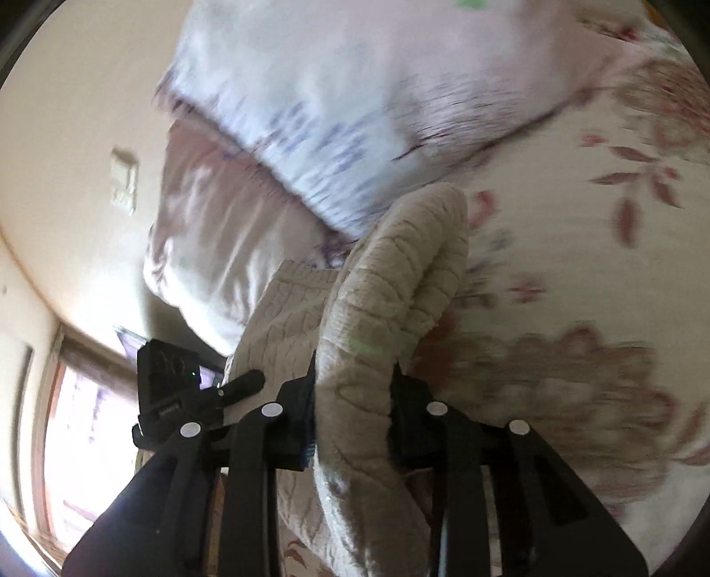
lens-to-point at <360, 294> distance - 9.7 centimetres.
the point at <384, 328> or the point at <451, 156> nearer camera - The point at <384, 328>.
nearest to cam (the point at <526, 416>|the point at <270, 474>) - The point at <270, 474>.
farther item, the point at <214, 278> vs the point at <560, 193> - The point at <214, 278>.
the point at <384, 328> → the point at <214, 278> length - 39.6 centimetres.
